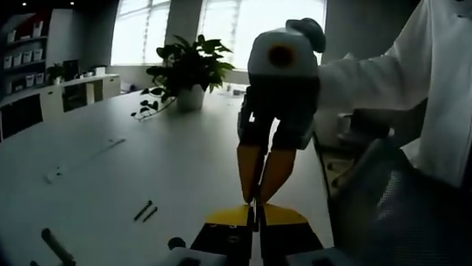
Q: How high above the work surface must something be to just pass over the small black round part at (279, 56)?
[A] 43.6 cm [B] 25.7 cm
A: [B]
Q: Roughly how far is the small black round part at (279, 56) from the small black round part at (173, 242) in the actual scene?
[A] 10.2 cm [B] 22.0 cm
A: [B]
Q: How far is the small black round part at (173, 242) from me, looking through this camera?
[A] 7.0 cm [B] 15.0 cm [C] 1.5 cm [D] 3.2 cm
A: [B]
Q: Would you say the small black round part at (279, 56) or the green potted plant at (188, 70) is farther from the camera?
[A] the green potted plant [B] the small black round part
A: [A]
